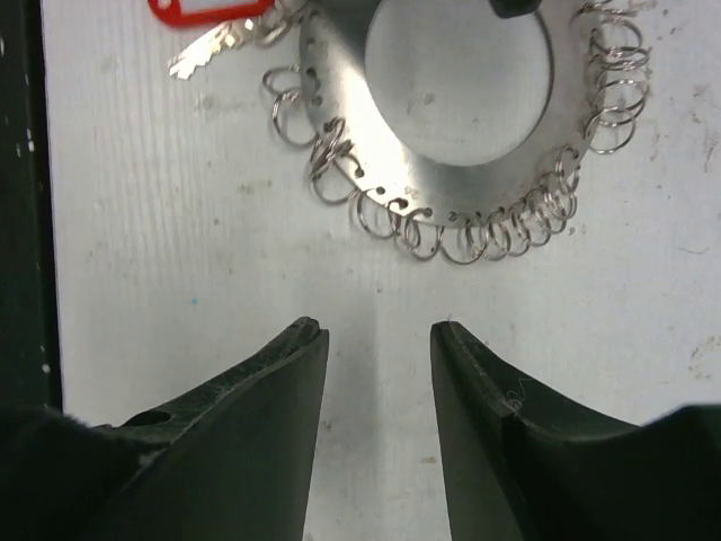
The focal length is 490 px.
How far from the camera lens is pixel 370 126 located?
208 mm

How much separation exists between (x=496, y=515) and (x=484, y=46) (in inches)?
7.90

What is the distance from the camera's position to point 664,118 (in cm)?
22.7

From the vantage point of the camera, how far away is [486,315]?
22.4 cm

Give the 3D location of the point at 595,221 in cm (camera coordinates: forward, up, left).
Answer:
(22.7, 2.3, -11.2)

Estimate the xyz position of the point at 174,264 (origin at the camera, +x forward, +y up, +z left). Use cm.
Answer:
(20.3, 0.3, 7.6)

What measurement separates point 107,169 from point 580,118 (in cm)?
20.5

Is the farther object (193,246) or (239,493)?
(193,246)

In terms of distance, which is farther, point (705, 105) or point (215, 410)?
point (705, 105)

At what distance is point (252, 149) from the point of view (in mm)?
203

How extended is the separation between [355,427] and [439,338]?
0.342 ft

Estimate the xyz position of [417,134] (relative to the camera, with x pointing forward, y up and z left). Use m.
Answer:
(0.212, 0.059, -0.025)

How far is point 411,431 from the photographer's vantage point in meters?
0.224

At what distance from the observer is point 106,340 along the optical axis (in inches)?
7.98

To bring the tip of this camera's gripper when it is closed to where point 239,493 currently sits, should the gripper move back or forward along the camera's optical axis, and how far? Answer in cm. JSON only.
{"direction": "back", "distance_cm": 8.1}

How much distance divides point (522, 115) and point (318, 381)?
154mm

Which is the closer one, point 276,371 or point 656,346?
point 276,371

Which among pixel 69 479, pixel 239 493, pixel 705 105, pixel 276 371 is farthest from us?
pixel 705 105

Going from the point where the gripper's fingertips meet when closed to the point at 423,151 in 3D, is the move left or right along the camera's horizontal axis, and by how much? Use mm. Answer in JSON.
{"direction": "right", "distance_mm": 23}

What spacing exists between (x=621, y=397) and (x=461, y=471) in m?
0.181

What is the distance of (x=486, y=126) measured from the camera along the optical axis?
21.6 centimetres

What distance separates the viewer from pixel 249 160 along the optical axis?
204 millimetres

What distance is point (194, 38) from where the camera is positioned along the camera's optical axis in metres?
0.196

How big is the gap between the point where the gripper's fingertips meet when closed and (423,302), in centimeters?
7.4

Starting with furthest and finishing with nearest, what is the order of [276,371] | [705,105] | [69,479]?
[705,105] → [276,371] → [69,479]

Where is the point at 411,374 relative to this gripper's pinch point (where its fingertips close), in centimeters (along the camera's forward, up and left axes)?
(7.2, -2.9, -1.8)
